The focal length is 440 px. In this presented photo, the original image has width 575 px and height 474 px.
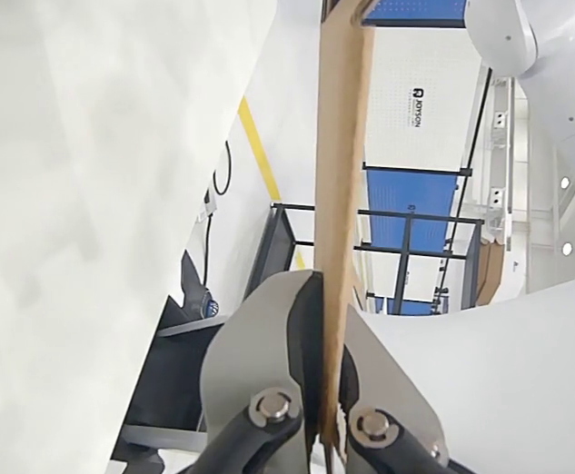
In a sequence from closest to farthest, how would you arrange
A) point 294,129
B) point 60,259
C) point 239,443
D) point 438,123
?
1. point 239,443
2. point 60,259
3. point 294,129
4. point 438,123

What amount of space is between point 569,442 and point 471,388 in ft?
0.322

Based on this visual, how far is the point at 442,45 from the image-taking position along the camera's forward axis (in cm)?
322.7

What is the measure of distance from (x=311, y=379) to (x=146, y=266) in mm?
299

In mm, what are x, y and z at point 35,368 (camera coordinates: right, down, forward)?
(-152, 79, 264)

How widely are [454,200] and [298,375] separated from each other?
402.9 cm

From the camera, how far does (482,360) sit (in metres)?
0.405

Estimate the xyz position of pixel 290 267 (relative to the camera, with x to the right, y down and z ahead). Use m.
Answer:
(0.016, 0.176, 2.536)

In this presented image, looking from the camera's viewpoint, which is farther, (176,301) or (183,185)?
(176,301)

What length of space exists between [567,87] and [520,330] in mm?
264

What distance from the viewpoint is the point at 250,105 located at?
203.3cm

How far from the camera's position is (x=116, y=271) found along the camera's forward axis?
341 millimetres

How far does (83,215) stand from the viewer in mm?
305

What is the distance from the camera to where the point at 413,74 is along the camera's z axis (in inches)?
133.50

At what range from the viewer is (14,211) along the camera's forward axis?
25.2 cm

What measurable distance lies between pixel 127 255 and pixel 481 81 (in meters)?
3.553

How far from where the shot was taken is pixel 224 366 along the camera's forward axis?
0.331 feet

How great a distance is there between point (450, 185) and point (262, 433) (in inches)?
155.77

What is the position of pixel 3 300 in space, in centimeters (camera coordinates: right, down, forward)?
(-15.4, 3.4, 24.4)

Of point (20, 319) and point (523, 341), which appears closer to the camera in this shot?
point (20, 319)

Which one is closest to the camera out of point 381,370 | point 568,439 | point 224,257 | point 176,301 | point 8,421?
point 381,370

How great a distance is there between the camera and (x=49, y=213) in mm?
277

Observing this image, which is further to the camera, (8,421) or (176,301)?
(176,301)
